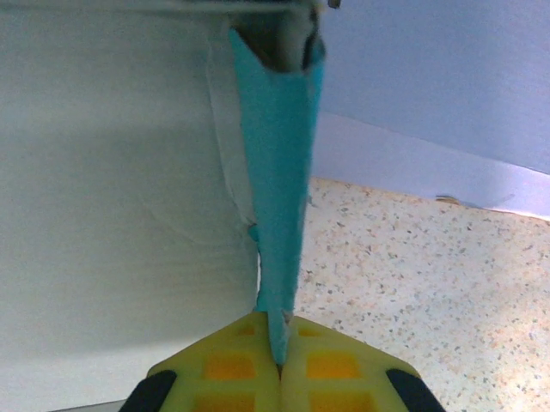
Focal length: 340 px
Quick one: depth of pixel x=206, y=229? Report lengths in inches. 5.6
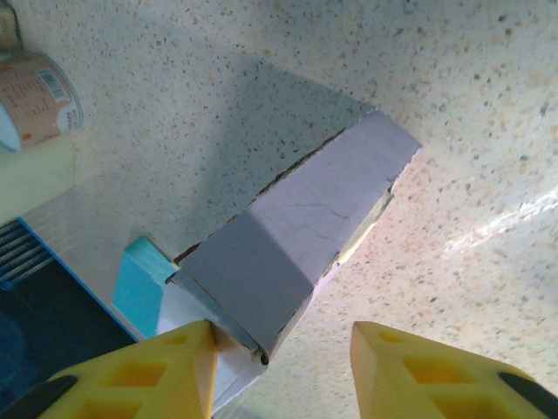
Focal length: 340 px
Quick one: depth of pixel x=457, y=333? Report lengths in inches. 8.5
